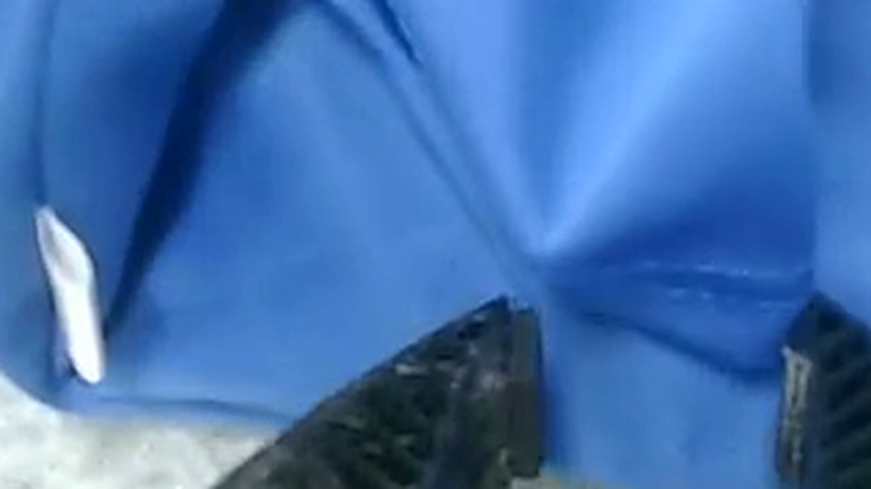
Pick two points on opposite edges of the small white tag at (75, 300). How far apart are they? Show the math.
Physical span ≈ 2.0 cm
Edge pixels: (58, 218), (92, 382)
Span in the image = √((92 - 58)² + (382 - 218)²) = 167 px
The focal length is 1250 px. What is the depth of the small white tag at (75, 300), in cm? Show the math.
Distance = focal length × physical span / span in the image = 1250 × 2.0 / 167 = 15.0 cm
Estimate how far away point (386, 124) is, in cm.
14.0
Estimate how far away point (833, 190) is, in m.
0.133
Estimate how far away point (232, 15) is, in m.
0.141
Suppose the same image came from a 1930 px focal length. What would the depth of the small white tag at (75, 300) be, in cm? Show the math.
Distance = focal length × physical span / span in the image = 1930 × 2.0 / 167 = 23.1 cm
